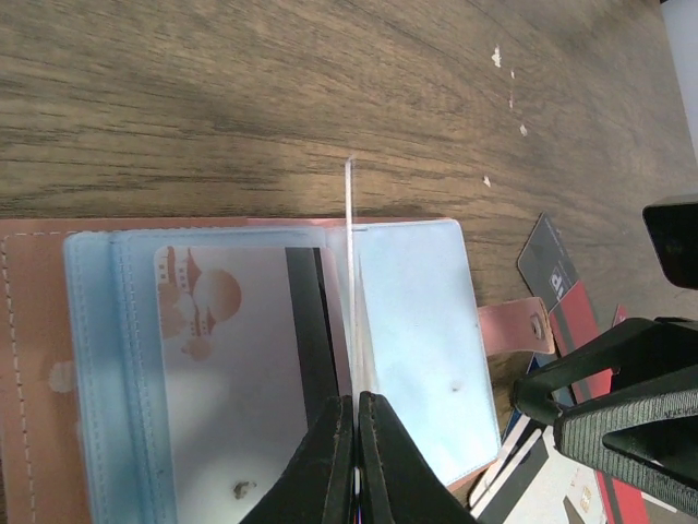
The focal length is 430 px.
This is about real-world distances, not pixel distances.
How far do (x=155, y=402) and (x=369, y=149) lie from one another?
11.8 cm

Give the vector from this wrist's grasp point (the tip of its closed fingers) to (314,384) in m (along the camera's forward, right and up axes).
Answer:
(0.016, -0.011, 0.004)

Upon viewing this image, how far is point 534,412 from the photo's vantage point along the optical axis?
0.194 meters

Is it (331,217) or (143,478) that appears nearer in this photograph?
(143,478)

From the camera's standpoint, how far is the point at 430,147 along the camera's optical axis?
7.59 inches

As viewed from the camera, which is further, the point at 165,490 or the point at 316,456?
the point at 165,490

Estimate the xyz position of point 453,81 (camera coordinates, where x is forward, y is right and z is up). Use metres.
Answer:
(0.215, 0.050, 0.093)

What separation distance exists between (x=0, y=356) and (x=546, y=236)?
251mm

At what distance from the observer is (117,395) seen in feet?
0.277

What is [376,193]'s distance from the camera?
0.542ft

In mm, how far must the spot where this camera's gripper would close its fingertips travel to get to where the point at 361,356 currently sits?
29

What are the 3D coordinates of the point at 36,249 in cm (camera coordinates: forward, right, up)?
(9.3, -6.9, 0.4)

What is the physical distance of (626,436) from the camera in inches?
6.19

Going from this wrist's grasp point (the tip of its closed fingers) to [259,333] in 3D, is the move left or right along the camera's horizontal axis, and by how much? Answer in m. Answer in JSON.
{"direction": "left", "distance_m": 0.024}

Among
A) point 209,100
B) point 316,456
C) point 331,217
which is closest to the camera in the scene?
point 316,456

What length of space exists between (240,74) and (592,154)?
0.292 m

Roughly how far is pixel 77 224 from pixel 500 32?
261 millimetres

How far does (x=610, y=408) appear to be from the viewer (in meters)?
0.152

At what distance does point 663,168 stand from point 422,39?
1.286ft

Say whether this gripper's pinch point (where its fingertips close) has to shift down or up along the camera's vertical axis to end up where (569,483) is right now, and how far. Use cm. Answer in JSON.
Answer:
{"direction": "down", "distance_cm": 7.8}

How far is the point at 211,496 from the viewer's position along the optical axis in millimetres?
92

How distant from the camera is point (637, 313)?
328mm

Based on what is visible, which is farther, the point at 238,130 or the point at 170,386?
the point at 238,130

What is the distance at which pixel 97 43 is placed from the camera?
10.9 cm

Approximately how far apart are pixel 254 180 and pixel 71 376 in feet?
0.233

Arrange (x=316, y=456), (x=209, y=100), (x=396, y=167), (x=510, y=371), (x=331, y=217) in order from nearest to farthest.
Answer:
(x=316, y=456)
(x=209, y=100)
(x=331, y=217)
(x=396, y=167)
(x=510, y=371)

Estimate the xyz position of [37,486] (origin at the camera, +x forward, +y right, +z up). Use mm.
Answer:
(86, -65, -45)
